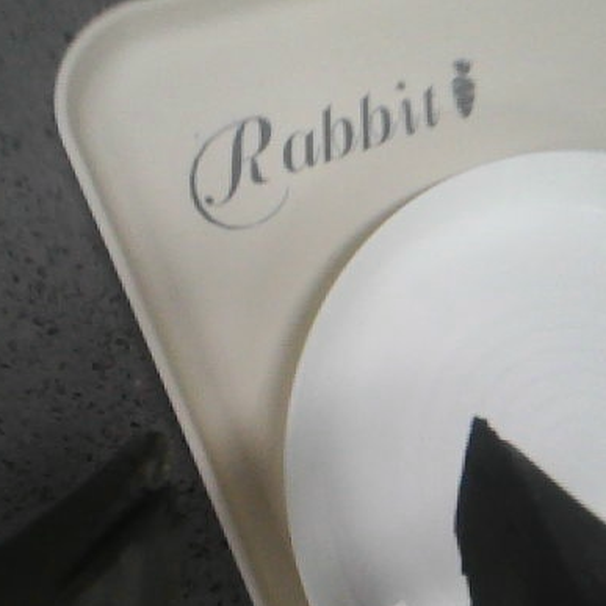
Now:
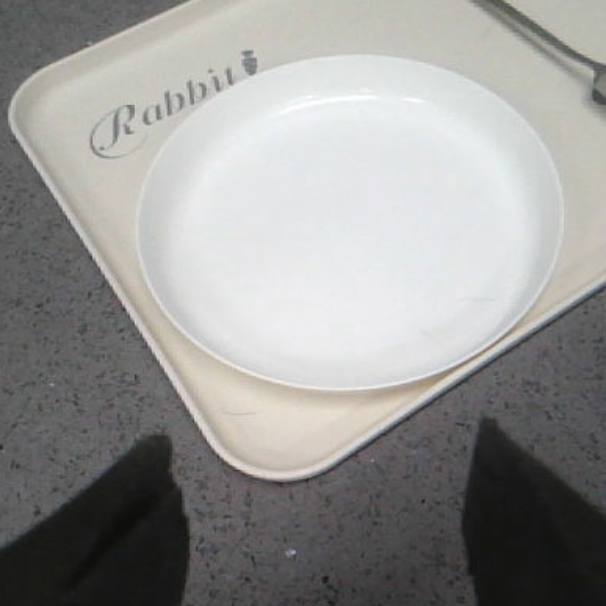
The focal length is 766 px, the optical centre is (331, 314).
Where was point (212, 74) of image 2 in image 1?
[403, 94]
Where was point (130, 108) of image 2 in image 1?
[263, 128]
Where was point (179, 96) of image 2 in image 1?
[346, 124]
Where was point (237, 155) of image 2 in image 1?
[436, 287]
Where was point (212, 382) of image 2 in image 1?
out of view
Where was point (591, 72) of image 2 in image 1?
out of view
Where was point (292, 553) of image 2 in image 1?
out of view
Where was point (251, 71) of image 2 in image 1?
[464, 106]
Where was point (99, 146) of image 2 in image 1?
[205, 195]
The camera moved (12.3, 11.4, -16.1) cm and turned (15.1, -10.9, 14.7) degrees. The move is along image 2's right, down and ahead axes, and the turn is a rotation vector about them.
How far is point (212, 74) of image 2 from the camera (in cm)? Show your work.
Same point in image 1: (403, 94)
Lens distortion: small
With the camera's turn undone = (403, 94) rotated by (-15.1, 10.9, -14.7) degrees = (515, 267)
Parallax in x = 515 - 212 = 303 px
Pixels from centre = 515 - 331 = 184 px
Depth = (focal length · move right - pixels from centre · move ahead) / parallax = (766 · 12.3 - 184 · (-16.1)) / 303 = (9421.8 - (-2962.4)) / 303 = 12384.2 / 303 = 40.9 cm
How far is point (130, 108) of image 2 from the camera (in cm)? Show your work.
Same point in image 1: (263, 128)
Lens distortion: small
With the camera's turn undone = (263, 128) rotated by (-15.1, 10.9, -14.7) degrees = (390, 336)
Parallax in x = 390 - 130 = 260 px
Pixels from centre = 390 - 331 = 59 px
Depth = (focal length · move right - pixels from centre · move ahead) / parallax = (766 · 12.3 - 59 · (-16.1)) / 260 = (9421.8 - (-949.9)) / 260 = 10371.7 / 260 = 39.9 cm
